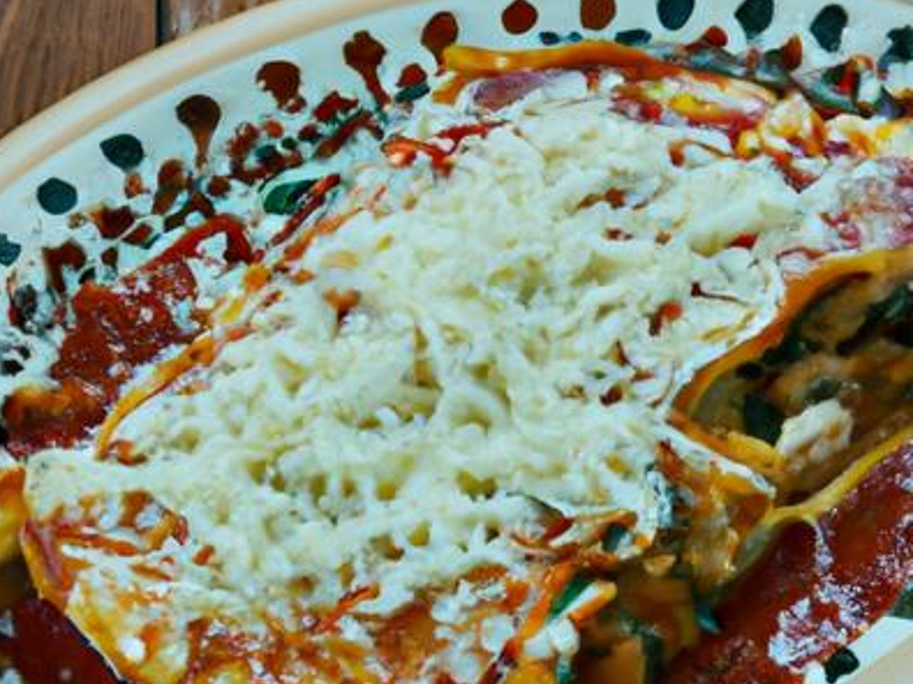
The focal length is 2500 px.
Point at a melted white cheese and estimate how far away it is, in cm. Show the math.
Pixel: (458, 361)
Edge pixels: (42, 514), (770, 167)
Span in the image = √((770 - 42)² + (514 - 167)²) = 806 px
Actual span ≈ 14.5 cm
Distance from the camera = focal length × actual span / span in the image = 2500 × 14.5 / 806 = 45.0 cm
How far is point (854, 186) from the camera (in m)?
0.456
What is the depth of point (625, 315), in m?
0.447
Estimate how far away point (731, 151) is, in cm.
48.0
